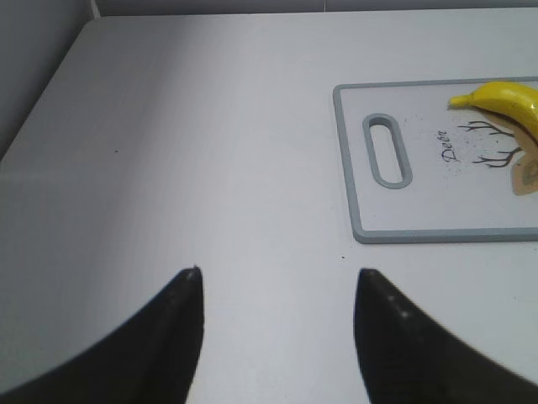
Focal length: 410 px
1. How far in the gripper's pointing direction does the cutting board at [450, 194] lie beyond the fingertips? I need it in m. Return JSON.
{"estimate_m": 0.283}
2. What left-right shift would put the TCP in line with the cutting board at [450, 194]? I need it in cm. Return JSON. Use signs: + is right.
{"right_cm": 17.4}
